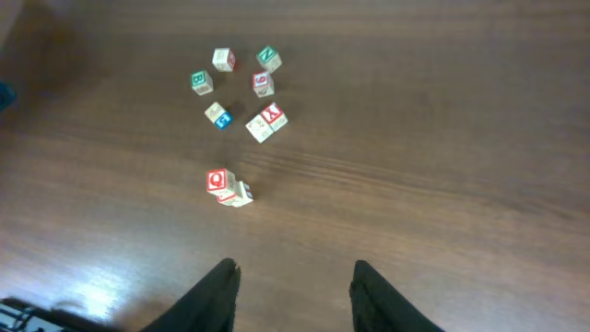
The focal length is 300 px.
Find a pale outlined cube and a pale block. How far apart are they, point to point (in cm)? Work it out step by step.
Pale outlined cube: at (201, 81), depth ≈ 55.5 cm
Pale block: at (261, 130), depth ≈ 49.3 cm
Difference across the image ≈ 15.4 cm
Depth difference = 55.5 − 49.3 = 6.2 cm
Distance = √(difference across the image² + depth difference²) = √(15.4² + 6.2²) = 16.6 cm
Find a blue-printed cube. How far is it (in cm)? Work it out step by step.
Pixel: (216, 112)
Edge pixels: (210, 107), (228, 125)
Size in the image = √((228 − 210)² + (125 − 107)²) = 25 px
Real size ≈ 4.5 cm
Distance = focal length × real size ÷ size in the image = 300 × 4.5 ÷ 25 = 54.0 cm
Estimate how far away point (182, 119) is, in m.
0.58
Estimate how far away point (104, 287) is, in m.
0.51
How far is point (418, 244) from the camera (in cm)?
41.6
